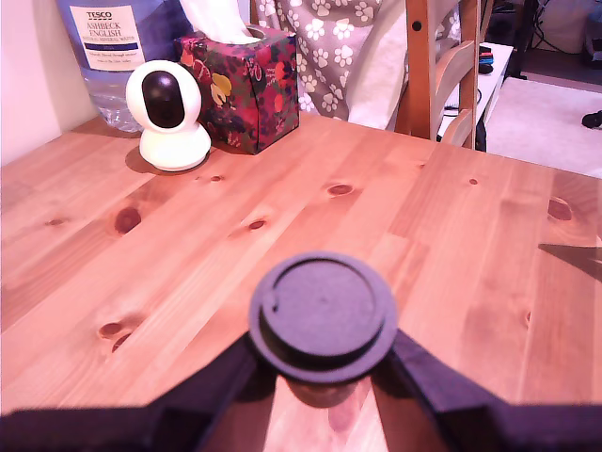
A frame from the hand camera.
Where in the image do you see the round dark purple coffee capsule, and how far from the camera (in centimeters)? <322, 311>, 9.0cm
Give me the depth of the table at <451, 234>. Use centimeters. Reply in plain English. Relative to the camera, the table at <451, 234> sits at a depth of 42.1cm.
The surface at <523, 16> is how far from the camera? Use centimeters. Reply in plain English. The camera sees the surface at <523, 16> at a depth of 255.7cm.
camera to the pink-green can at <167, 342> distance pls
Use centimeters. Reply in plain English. I can't see the pink-green can here.
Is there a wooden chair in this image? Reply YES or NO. YES.
